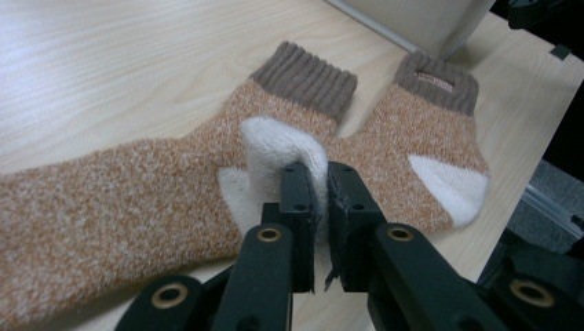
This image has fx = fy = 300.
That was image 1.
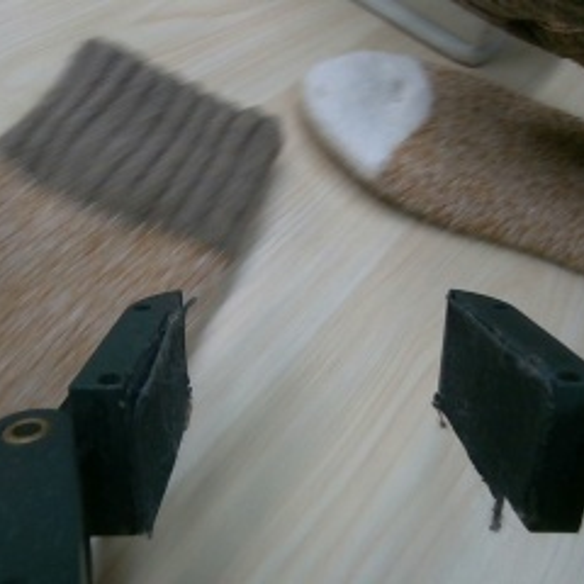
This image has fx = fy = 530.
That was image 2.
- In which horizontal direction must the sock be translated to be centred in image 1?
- Left.
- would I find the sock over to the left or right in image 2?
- Left.
